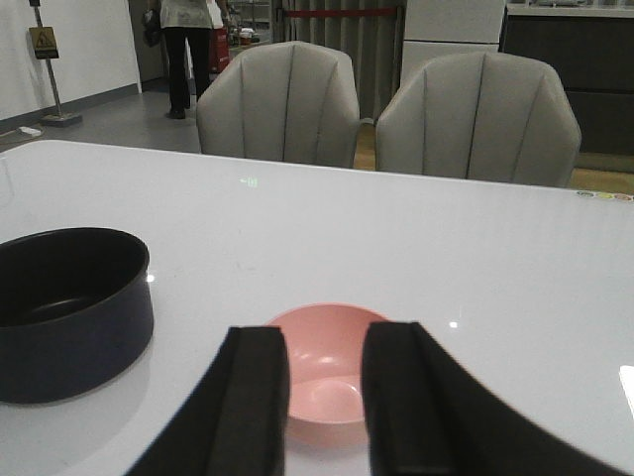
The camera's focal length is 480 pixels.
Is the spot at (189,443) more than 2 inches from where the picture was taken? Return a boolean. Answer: true
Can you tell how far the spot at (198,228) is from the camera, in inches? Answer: around 28.5 inches
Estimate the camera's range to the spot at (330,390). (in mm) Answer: around 421 millimetres
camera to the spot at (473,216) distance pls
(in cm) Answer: around 75.0 centimetres
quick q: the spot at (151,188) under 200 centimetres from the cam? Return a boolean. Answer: true
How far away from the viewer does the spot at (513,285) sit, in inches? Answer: around 22.8 inches
